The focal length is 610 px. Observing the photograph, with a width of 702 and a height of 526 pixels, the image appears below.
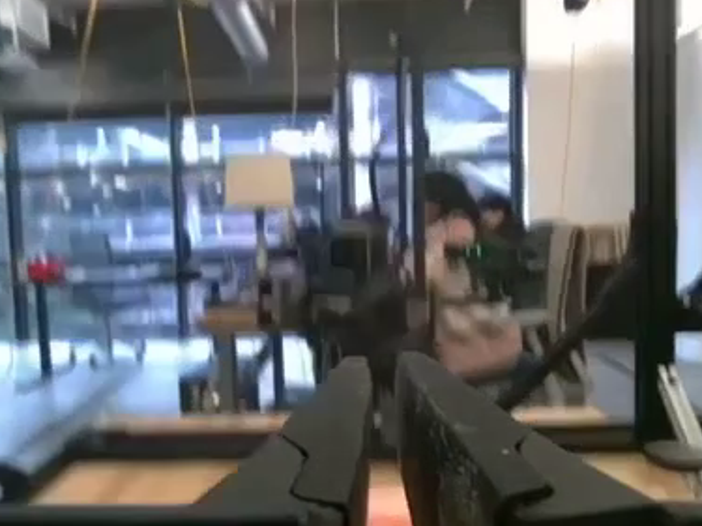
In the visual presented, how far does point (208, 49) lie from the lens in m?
4.39

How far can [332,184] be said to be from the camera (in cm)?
433.6

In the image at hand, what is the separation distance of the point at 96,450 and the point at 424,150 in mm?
3756

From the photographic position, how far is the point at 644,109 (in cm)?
71.8

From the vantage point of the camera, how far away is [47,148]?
4431 millimetres

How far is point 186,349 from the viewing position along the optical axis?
4547mm

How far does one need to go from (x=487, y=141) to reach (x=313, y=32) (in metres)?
1.47

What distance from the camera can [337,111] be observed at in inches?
170.38

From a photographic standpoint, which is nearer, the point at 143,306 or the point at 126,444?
the point at 126,444

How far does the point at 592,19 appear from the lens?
4154 millimetres

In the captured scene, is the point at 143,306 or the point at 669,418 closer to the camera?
the point at 669,418

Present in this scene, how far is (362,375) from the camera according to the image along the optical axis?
9.5 cm

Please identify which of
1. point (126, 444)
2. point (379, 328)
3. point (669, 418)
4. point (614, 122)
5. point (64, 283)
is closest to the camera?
point (379, 328)

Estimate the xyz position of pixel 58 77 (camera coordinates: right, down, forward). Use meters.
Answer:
(-2.152, -1.365, 4.406)

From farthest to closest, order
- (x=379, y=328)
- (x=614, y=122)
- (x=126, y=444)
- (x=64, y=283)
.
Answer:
1. (x=64, y=283)
2. (x=614, y=122)
3. (x=126, y=444)
4. (x=379, y=328)

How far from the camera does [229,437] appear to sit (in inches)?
31.44

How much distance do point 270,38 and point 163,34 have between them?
789mm

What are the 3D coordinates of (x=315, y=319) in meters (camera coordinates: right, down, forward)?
(-0.035, 0.056, 0.598)

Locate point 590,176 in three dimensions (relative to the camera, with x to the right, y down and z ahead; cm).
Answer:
(162.9, -58.5, 418.7)

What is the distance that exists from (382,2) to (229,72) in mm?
1203

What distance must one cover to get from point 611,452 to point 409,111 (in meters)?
3.75

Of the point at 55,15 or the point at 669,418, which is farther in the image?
the point at 55,15

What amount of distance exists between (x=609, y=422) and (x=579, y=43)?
12.944 ft
